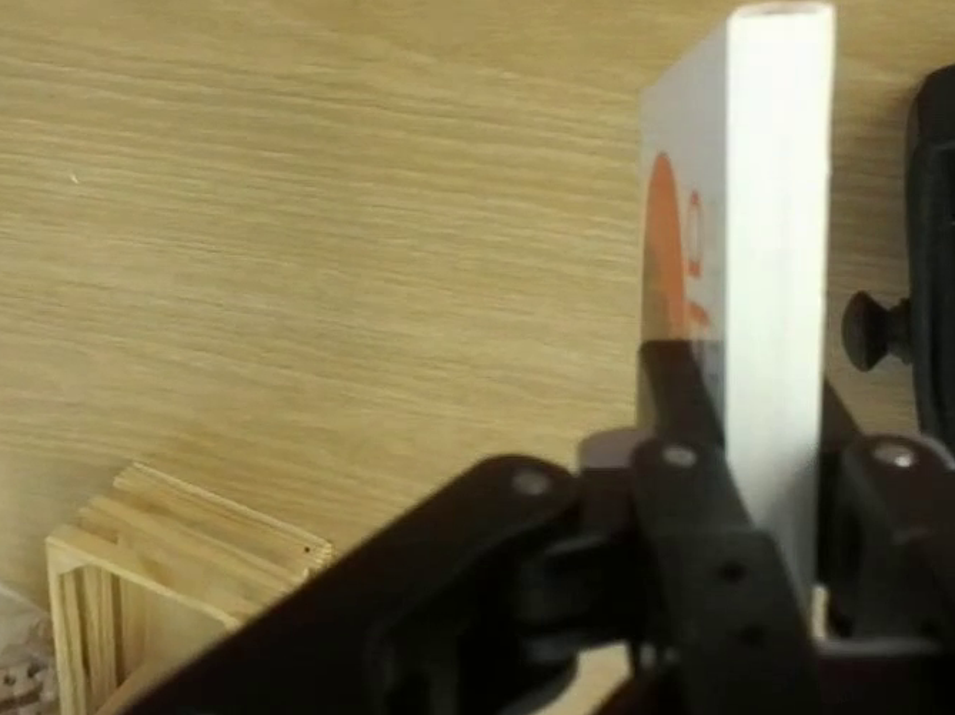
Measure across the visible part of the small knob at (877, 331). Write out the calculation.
Real size ≈ 2.3 cm
Edges: (841, 331), (912, 331)
Apparent size = 912 − 841 = 71 px
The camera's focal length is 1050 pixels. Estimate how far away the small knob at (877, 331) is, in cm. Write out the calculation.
Distance = focal length × real size / apparent size = 1050 × 2.3 / 71 = 34.0 cm
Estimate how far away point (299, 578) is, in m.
0.479
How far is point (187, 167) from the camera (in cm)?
41.6
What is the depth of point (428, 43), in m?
0.358
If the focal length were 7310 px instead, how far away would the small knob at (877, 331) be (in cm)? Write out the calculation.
Distance = focal length × real size / apparent size = 7310 × 2.3 / 71 = 236.8 cm
